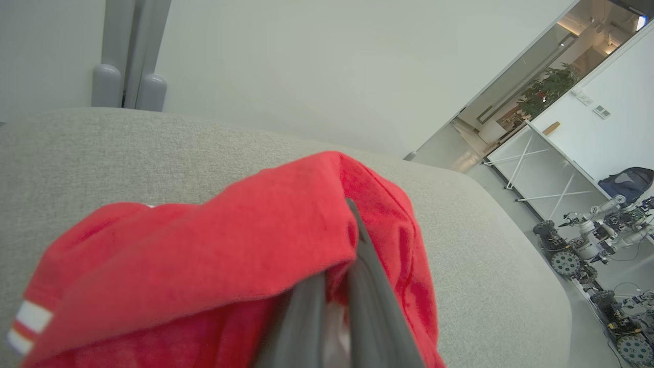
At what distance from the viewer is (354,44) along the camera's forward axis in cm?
56.8

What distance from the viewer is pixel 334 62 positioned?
0.583 m

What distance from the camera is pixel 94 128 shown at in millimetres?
206

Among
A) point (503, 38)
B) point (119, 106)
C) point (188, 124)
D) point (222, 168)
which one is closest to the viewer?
point (222, 168)

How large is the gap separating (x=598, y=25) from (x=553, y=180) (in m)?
2.359

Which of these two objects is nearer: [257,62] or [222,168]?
[222,168]

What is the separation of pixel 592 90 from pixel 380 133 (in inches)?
141.15

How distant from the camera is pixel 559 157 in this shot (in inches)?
118.22

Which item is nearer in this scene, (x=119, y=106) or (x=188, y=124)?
(x=188, y=124)

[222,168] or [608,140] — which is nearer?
[222,168]

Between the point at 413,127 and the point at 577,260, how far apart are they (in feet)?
8.721

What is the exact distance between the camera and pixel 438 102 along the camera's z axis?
88.2 cm

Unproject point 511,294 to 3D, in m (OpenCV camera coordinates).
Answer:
(0.312, 0.188, 0.416)

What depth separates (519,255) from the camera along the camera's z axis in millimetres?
585

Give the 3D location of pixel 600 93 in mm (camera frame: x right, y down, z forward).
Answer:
(3126, -1033, 2710)

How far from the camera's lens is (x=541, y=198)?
313.3cm

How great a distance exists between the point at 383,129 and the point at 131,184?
0.796 m

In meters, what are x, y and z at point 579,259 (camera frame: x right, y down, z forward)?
(2.464, 0.746, 2.350)

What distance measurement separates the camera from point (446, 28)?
0.635 m

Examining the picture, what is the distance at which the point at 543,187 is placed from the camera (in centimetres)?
311.8

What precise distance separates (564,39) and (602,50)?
48.9 cm

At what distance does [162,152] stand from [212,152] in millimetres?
43

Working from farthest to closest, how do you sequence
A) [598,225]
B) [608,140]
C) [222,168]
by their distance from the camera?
1. [608,140]
2. [598,225]
3. [222,168]
